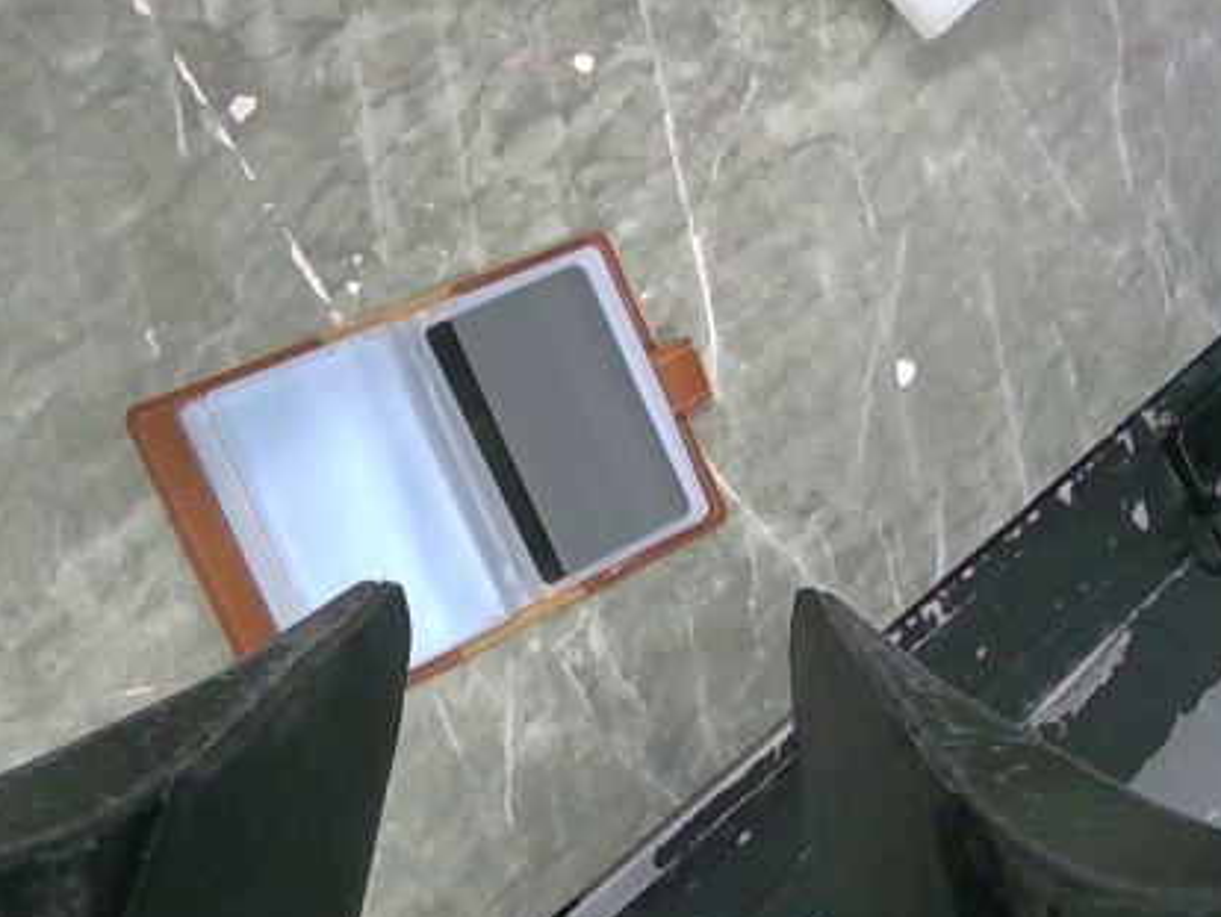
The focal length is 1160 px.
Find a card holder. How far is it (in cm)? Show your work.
Location: (479, 446)
Edges: (198, 573), (703, 376)
Size in pixels = √((703 - 198)² + (573 - 376)²) = 542 px
Physical size ≈ 16.5 cm
Depth = focal length × physical size / size in pixels = 1160 × 16.5 / 542 = 35.3 cm
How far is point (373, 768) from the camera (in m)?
0.14
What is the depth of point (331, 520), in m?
0.33
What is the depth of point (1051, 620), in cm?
44.8
